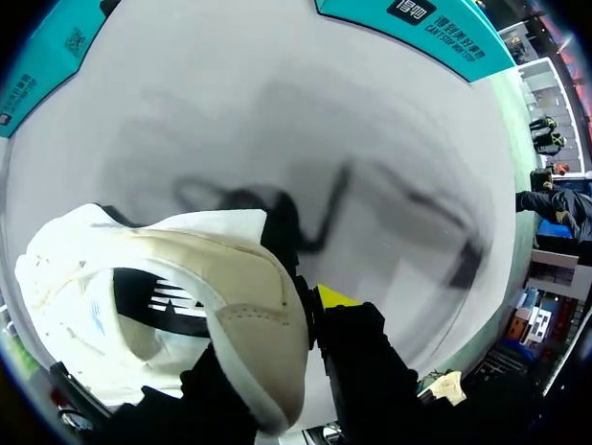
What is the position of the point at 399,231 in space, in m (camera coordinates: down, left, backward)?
(0.011, -0.114, -0.203)

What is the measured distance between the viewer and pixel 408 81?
194 millimetres

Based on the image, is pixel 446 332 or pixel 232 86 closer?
pixel 232 86

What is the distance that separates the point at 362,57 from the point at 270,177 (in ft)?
0.63

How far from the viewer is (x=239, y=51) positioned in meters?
0.15

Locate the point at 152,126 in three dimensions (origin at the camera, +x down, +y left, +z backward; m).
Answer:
(-0.088, 0.134, -0.139)

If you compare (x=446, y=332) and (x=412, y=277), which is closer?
(x=412, y=277)

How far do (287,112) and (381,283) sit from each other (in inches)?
7.88

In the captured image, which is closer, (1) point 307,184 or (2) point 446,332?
(1) point 307,184

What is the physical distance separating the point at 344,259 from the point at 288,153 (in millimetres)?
111

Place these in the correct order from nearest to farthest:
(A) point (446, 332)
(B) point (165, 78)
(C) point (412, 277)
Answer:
(B) point (165, 78), (C) point (412, 277), (A) point (446, 332)

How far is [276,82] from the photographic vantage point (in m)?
0.16

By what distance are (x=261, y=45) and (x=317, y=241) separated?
0.699ft

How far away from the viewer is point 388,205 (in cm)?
19.7

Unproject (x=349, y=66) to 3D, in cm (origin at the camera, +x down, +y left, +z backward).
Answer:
(-17.6, -6.0, -17.4)

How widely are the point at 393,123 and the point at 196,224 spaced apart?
0.721 ft

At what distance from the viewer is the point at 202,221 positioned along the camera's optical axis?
0.392 ft

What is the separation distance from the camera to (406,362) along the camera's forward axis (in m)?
0.24

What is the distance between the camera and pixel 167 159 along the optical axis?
0.15 metres

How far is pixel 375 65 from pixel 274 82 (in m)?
0.14

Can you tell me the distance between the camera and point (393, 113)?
0.626 feet

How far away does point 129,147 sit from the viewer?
135 mm

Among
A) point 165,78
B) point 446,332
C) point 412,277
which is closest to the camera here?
point 165,78
